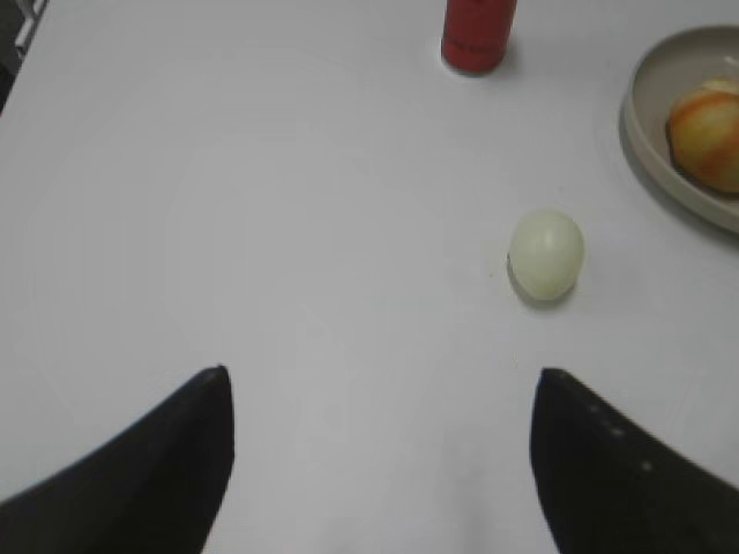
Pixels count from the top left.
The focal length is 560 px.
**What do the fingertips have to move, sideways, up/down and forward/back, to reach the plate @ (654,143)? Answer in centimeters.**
Right by 21.7 cm, then up by 0.1 cm, then forward by 35.4 cm.

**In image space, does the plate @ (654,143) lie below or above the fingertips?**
Above.

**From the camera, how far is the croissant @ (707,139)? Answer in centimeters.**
40.9 cm.

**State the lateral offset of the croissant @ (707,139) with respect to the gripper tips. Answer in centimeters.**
Right by 23.5 cm.

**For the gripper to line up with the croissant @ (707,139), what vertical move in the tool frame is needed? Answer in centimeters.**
Up by 1.1 cm.

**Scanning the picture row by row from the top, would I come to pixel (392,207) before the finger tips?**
Yes.

